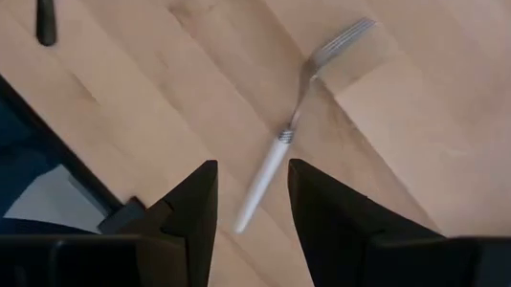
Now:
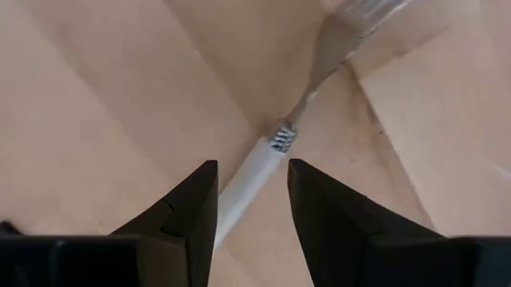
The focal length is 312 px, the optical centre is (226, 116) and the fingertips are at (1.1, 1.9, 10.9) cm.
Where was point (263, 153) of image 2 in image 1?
[276, 144]
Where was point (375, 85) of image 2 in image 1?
[345, 100]
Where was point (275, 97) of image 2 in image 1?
[279, 109]
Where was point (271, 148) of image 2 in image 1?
[279, 141]
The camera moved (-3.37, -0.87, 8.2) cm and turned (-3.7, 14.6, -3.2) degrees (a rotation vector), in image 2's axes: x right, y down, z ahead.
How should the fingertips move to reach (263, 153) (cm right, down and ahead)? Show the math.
Match in image 1: (276, 144)
Lens distortion: small
Without the rotation = (276, 144) rotated by (3.7, -14.6, 3.2) degrees = (195, 124)
Parallax in x = 195 − 263 = -68 px
Pixels from centre = 195 − 226 = -31 px
Depth = (focal length × move right − pixels from centre × move ahead) / parallax = (312 × (-3.37) − (-31) × 8.2) / (-68) = (-1051.44 − (-254.2)) / (-68) = -797.24 / (-68) = 11.7 cm
Right of the camera = (x − centre x) × depth / focal length = (263 − 226) × 11.7 / 312 = 1.4 cm
Down from the camera = (y − centre y) × depth / focal length = (153 − 116) × 11.7 / 312 = 1.4 cm
Offset = (right, down, depth) − fingertips = (1.4, 1.4, 11.7) − (1.1, 1.9, 10.9) = (0.3, -0.5, 0.8) cm
Between the fingers? maybe
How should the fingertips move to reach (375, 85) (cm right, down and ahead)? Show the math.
Match in image 1: (345, 100)
Lens distortion: small
Without the rotation = (345, 100) rotated by (3.7, -14.6, 3.2) degrees = (262, 85)
Parallax in x = 262 − 375 = -113 px
Pixels from centre = 262 − 226 = 36 px
Depth = (focal length × move right − pixels from centre × move ahead) / parallax = (312 × (-3.37) − 36 × 8.2) / (-113) = (-1051.44 − 295.2) / (-113) = -1346.64 / (-113) = 11.9 cm
Right of the camera = (x − centre x) × depth / focal length = (375 − 226) × 11.9 / 312 = 5.7 cm
Down from the camera = (y − centre y) × depth / focal length = (85 − 116) × 11.9 / 312 = -1.2 cm
Offset = (right, down, depth) − fingertips = (5.7, -1.2, 11.9) − (1.1, 1.9, 10.9) = (4.6, -3.1, 1.0) cm
Between the fingers? no
